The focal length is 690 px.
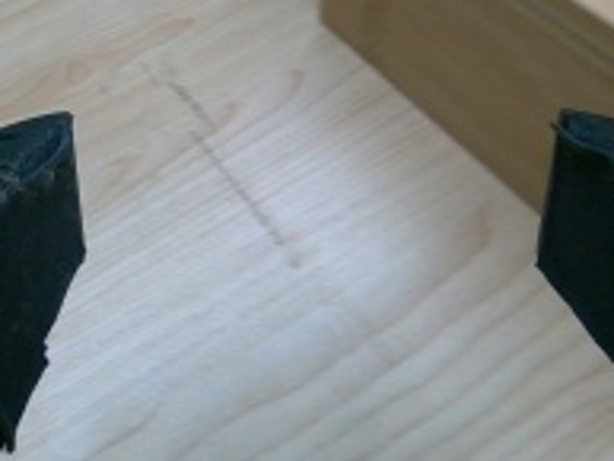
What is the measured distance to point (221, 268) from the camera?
24.1 cm

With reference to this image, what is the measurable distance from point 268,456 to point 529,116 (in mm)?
136

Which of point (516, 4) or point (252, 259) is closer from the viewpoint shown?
point (516, 4)

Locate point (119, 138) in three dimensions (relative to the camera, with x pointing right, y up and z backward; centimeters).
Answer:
(-7.6, 3.7, -27.3)

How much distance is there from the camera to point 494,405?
0.22 metres

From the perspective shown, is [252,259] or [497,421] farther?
[252,259]

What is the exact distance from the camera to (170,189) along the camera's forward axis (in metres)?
0.26

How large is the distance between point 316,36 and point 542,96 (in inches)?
4.62

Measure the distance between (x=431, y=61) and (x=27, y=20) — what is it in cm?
18.9

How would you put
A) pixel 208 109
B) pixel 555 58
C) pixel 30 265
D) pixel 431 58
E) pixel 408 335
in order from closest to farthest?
pixel 30 265
pixel 555 58
pixel 408 335
pixel 431 58
pixel 208 109

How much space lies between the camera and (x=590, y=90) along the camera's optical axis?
0.20 meters

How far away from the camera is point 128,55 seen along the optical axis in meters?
0.30

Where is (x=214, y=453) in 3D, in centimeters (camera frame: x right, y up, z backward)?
(-2.8, -6.6, -20.9)

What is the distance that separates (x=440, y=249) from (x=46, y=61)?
18.9cm

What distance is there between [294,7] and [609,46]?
162 mm

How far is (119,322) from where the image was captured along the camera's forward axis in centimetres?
23.1

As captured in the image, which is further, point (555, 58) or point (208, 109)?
point (208, 109)

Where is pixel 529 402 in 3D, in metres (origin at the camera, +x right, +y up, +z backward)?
(0.067, -0.052, -0.217)

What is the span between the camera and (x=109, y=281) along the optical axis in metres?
0.24

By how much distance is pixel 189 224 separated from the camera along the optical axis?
25.1 centimetres

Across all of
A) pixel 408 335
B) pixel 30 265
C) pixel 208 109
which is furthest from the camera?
pixel 208 109

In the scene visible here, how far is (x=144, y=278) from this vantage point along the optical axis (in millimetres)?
239

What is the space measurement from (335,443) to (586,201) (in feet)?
0.45
